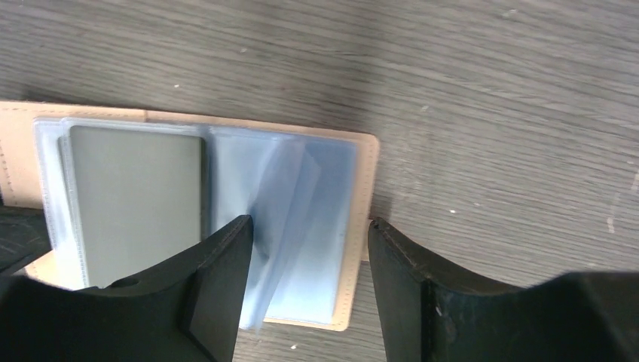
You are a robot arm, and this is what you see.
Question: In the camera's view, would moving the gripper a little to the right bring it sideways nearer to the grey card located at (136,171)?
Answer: no

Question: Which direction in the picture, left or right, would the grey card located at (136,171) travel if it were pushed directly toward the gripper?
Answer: right

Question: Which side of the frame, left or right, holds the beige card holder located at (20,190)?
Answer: left

